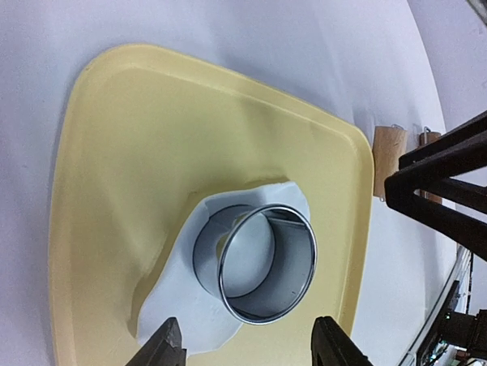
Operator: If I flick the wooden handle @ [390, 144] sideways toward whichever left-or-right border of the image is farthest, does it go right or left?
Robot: left
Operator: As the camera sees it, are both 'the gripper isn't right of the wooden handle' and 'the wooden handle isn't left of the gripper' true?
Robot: yes
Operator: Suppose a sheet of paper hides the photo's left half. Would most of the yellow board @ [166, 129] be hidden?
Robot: yes
